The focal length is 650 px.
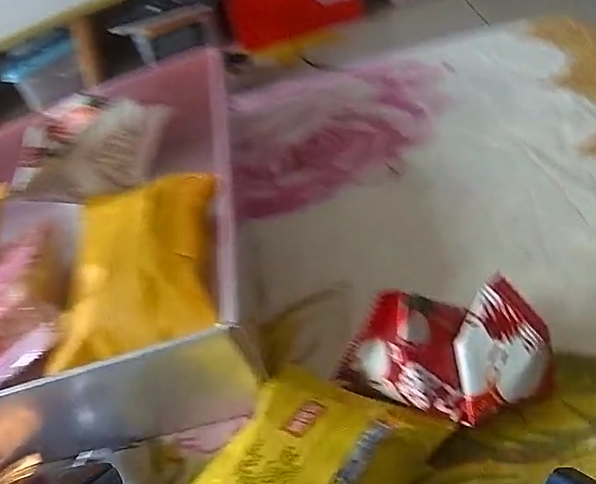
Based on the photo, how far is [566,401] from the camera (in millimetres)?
189

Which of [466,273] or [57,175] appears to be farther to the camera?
[57,175]

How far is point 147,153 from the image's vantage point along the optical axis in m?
0.316

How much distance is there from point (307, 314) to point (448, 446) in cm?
7.7

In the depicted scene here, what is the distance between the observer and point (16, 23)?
0.991 m

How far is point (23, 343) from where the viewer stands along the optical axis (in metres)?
0.222

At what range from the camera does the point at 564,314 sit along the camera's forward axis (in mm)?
213

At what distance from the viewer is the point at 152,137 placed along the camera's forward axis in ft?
1.055

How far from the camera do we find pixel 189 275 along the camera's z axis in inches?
8.83

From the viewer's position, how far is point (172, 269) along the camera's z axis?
0.223m

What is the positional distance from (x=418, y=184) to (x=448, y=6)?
90.8cm

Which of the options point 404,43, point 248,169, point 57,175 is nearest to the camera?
point 57,175

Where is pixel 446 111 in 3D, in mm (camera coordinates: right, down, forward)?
(73, -66, 314)

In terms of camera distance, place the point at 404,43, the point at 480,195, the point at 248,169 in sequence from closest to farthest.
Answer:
the point at 480,195
the point at 248,169
the point at 404,43

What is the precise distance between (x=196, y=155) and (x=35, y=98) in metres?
0.939

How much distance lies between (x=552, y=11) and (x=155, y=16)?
2.195 ft

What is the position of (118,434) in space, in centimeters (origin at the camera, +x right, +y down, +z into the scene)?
(-6.4, 6.6, 21.3)

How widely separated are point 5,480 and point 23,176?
147 mm

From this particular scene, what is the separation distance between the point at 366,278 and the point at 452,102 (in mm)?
123

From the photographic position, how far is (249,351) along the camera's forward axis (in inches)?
7.81

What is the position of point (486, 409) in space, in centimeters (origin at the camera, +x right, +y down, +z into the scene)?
(5.5, 4.8, 17.9)

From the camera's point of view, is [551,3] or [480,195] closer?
[480,195]
